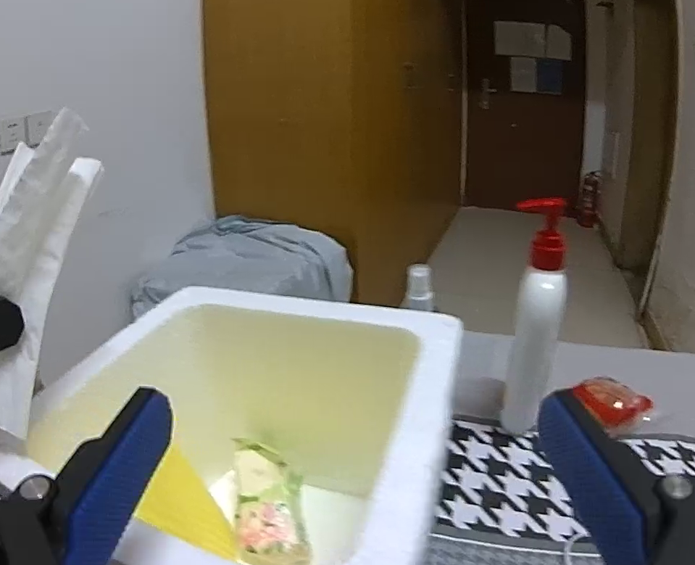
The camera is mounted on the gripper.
the houndstooth-covered tabletop at column 535, row 497 or the floral-printed soft packet at column 274, row 518 nearer to camera
the floral-printed soft packet
Taking depth into account, what's the distance between the yellow flat sheet at column 183, row 504 and the white foam box at column 329, row 387, in mm?
105 mm
The white foam box at column 329, row 387 and the yellow flat sheet at column 183, row 504: which of them is farther from the lens?
the white foam box
I want the depth gap: how far behind the small red packet at column 611, row 399 is pixel column 335, row 14, in mm?
855 mm
Now find how far the houndstooth-covered tabletop at column 535, row 497 is from the floral-printed soft packet at column 274, row 518. In mm, please.
194 mm
Pixel column 437, row 84 and pixel column 173, row 402: which of them is farther from the lens?
pixel column 437, row 84
please estimate depth for pixel column 427, row 447
In mm, please.
143 mm
What's the z-distance of pixel column 126, row 201 from the camera, in mm?
1236 mm
